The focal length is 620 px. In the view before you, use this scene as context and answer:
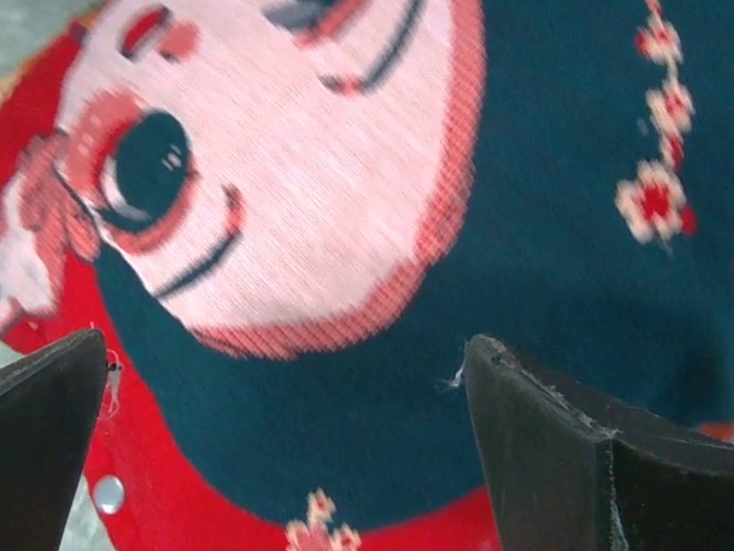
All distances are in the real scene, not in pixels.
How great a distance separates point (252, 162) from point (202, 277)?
0.04 meters

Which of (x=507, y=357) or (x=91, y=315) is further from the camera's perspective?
(x=91, y=315)

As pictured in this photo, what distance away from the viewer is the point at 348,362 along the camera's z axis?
0.653 feet

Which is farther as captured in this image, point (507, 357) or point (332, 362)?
point (332, 362)

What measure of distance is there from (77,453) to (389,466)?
106 millimetres

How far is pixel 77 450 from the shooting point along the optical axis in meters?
0.13

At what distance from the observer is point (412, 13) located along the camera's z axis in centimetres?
20.9

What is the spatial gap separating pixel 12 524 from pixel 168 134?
0.512 ft

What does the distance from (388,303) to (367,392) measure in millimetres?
30

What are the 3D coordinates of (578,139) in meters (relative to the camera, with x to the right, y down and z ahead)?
(0.065, -0.042, 0.198)

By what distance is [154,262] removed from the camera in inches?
8.40

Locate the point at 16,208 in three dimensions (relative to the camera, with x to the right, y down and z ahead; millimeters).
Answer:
(-153, -29, 254)

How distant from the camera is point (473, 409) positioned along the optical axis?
0.473ft

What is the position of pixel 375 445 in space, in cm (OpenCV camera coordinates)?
(0.2, 5.5, 20.2)

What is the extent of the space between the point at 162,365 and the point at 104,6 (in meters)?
0.16

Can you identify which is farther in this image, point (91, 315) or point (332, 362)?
point (91, 315)

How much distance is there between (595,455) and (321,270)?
0.416 ft

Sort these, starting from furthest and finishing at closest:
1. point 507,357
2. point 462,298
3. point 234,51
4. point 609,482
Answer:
point 234,51 > point 462,298 > point 507,357 > point 609,482

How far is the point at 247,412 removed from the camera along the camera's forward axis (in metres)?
0.20

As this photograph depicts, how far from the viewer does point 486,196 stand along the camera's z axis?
0.649 ft

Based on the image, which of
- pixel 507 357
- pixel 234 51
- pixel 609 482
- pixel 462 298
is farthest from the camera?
pixel 234 51

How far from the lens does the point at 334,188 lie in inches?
8.01

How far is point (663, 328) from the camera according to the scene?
8.15 inches
